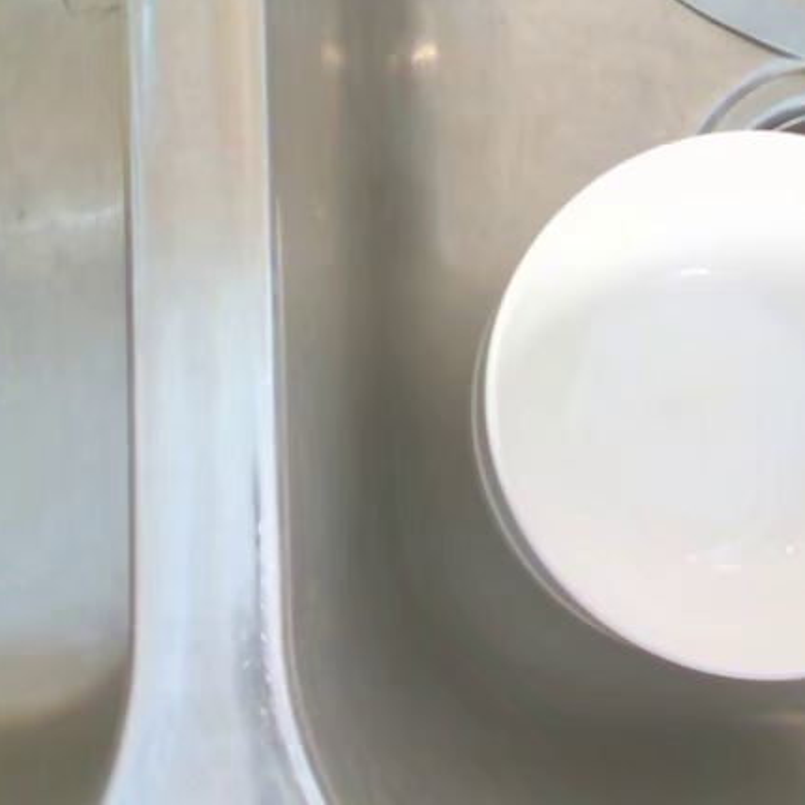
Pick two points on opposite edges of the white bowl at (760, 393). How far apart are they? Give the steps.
Actual span ≈ 14.9 cm
Opposite edges: (757, 132), (757, 678)
Apparent span = 678 - 132 = 546 px
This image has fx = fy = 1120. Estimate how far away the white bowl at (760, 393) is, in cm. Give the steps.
Distance = focal length * actual span / apparent span = 1120 * 14.9 / 546 = 30.6 cm
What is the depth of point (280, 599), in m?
0.217
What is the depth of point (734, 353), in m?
0.331
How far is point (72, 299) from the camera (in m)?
0.412
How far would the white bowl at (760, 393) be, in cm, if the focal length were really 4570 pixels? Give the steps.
Distance = focal length * actual span / apparent span = 4570 * 14.9 / 546 = 124.7 cm
